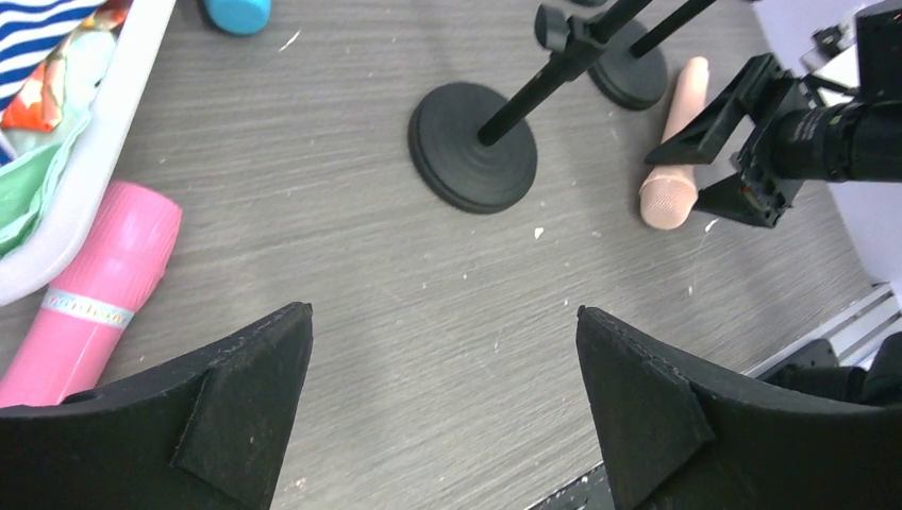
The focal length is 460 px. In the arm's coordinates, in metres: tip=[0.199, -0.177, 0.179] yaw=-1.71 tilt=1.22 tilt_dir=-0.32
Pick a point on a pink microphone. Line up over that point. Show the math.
Pink microphone: pixel (101, 287)
Spot straight below the gripper: (332, 356)
Offset right in the picture ≈ -0.120 m
Offset up in the picture ≈ 0.024 m
Picture right, in the arm's axes = (cos(yaw), sin(yaw)) = (cos(-1.71), sin(-1.71)) = (-0.139, -0.990)
Picture up, in the arm's axes = (-sin(yaw), cos(yaw)) = (0.990, -0.139)
Move = offset right * picture right + offset up * picture up = -0.120 * (-0.139, -0.990) + 0.024 * (0.990, -0.139) = (0.040, 0.115) m
Goal = tip + move = (0.199, -0.177) + (0.040, 0.115) = (0.239, -0.062) m
Length of the move = sqrt(0.040^2 + 0.115^2) = 0.122 m
Lined up before moving (within 0.02 m)? 0.122 >= 0.02, so no
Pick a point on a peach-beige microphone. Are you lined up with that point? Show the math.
Peach-beige microphone: pixel (668, 191)
Spot straight below the gripper: (332, 356)
Offset right in the picture ≈ 0.277 m
Offset up in the picture ≈ 0.154 m
Picture right, in the arm's axes = (cos(yaw), sin(yaw)) = (cos(-1.71), sin(-1.71)) = (-0.139, -0.990)
Picture up, in the arm's axes = (-sin(yaw), cos(yaw)) = (0.990, -0.139)
Move = offset right * picture right + offset up * picture up = 0.277 * (-0.139, -0.990) + 0.154 * (0.990, -0.139) = (0.114, -0.296) m
Goal = tip + move = (0.199, -0.177) + (0.114, -0.296) = (0.313, -0.473) m
Length of the move = sqrt(0.114^2 + (-0.296)^2) = 0.317 m
Lined up (within 0.02 m)? 0.317 >= 0.02, so no
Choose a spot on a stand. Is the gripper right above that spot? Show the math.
Stand: pixel (474, 154)
Spot straight below the gripper: (332, 356)
Offset right in the picture ≈ 0.091 m
Offset up in the picture ≈ 0.155 m
Picture right, in the arm's axes = (cos(yaw), sin(yaw)) = (cos(-1.71), sin(-1.71)) = (-0.139, -0.990)
Picture up, in the arm's axes = (-sin(yaw), cos(yaw)) = (0.990, -0.139)
Move = offset right * picture right + offset up * picture up = 0.091 * (-0.139, -0.990) + 0.155 * (0.990, -0.139) = (0.141, -0.112) m
Goal = tip + move = (0.199, -0.177) + (0.141, -0.112) = (0.340, -0.289) m
Length of the move = sqrt(0.141^2 + (-0.112)^2) = 0.180 m
Lined up (within 0.02 m)? 0.180 >= 0.02, so no
